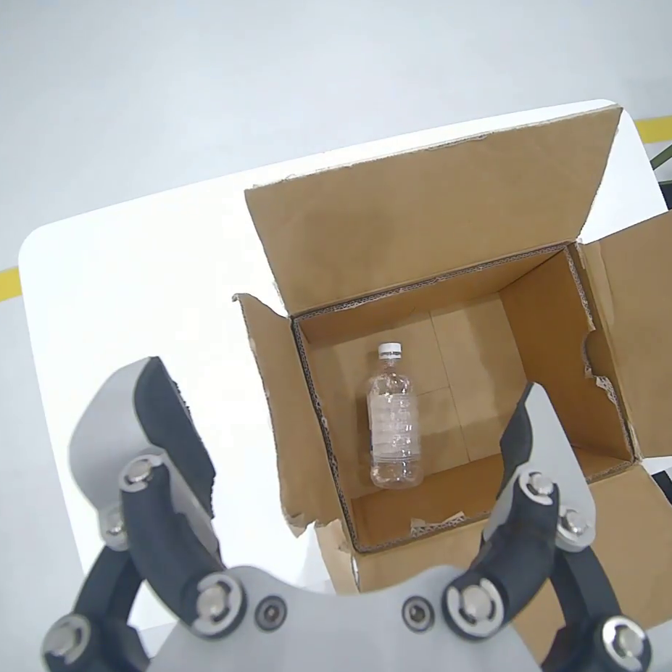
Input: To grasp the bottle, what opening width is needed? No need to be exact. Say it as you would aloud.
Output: six centimetres
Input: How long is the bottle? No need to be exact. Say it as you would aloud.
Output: eighteen centimetres
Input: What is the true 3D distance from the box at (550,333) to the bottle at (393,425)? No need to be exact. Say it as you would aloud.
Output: twenty-two centimetres
